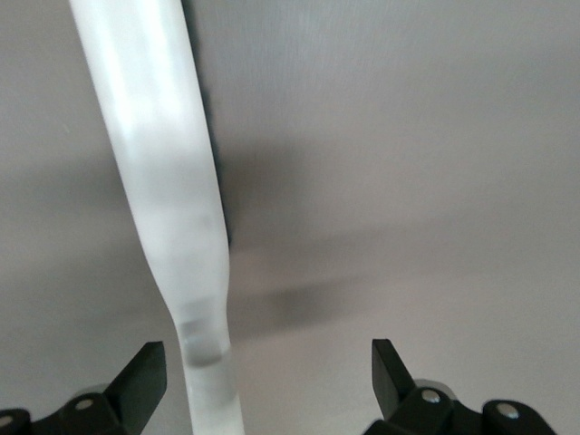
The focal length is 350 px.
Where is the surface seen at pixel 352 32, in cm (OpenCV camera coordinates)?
(3.0, -9.3, 17.3)

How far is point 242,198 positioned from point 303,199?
0.112ft

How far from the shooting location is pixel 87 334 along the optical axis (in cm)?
21.4

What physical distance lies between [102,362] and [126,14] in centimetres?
20.1

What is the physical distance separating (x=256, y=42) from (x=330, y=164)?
0.072 m

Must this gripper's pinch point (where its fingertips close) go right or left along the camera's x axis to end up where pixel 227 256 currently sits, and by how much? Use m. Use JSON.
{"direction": "left", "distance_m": 0.020}

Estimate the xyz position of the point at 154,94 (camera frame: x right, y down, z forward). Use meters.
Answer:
(-0.053, -0.048, 0.135)

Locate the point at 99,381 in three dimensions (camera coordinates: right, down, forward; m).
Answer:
(-0.125, 0.105, 0.225)

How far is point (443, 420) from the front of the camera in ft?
0.307

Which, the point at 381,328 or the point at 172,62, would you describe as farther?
the point at 381,328

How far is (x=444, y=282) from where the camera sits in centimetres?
22.6

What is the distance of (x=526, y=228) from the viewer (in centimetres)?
21.9

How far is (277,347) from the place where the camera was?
230 millimetres

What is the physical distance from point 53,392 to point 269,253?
0.170 metres

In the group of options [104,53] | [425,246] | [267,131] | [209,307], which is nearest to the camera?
[104,53]

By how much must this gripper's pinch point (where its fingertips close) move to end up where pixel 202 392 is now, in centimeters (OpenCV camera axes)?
(-3.2, 2.4, 0.3)

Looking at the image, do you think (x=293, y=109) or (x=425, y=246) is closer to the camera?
(x=293, y=109)

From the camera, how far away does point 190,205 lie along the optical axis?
0.482 ft

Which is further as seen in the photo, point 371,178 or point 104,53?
point 371,178

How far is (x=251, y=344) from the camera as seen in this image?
0.747 feet

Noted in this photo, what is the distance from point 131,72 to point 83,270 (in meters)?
0.125

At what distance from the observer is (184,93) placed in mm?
142

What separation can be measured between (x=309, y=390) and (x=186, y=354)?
0.115 meters

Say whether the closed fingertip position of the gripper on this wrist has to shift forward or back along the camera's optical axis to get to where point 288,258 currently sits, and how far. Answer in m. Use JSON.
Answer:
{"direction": "forward", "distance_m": 0.046}

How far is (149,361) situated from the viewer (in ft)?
0.435

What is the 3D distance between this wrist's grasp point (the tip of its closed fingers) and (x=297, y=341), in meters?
0.071

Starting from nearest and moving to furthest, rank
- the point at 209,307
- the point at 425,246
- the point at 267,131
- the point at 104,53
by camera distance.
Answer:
the point at 104,53
the point at 209,307
the point at 267,131
the point at 425,246
